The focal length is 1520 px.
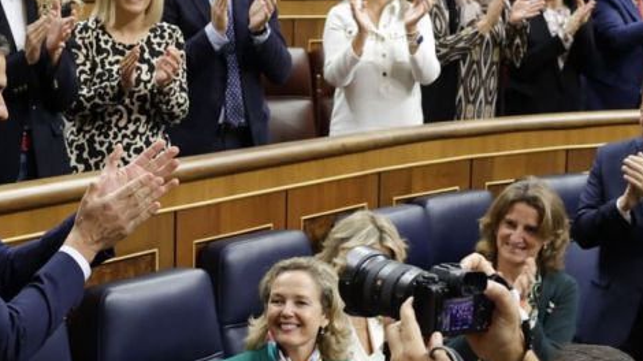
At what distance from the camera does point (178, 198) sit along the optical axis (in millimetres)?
2735

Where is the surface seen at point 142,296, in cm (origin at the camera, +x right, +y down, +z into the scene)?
(-29, 19, 244)

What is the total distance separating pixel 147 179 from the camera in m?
1.94

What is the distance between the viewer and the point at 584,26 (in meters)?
4.21

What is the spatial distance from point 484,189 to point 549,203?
0.69 metres

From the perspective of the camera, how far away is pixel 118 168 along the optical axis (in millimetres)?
1982

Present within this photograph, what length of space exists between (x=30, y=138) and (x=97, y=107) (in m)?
0.18

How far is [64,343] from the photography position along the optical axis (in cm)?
232

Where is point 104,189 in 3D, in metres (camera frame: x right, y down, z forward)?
(-0.28, 0.01, 1.94)

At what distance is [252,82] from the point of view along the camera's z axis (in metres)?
3.35

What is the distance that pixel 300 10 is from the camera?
4.37 meters

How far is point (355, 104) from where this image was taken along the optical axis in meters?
3.66

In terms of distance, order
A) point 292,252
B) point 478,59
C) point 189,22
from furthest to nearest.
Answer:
point 478,59 → point 189,22 → point 292,252

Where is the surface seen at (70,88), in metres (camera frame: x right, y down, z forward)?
(-0.46, -0.17, 2.78)

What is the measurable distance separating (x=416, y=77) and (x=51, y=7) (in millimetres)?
1092

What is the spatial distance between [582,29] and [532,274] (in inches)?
52.1

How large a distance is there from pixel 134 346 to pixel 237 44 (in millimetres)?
1038

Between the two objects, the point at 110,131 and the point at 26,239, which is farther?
the point at 110,131

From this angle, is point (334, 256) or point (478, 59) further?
point (478, 59)

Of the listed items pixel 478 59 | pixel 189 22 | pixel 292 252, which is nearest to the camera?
pixel 292 252

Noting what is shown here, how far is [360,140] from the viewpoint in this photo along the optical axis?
333cm

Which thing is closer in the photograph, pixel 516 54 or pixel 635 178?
pixel 635 178

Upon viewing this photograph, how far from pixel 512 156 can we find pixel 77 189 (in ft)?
5.66
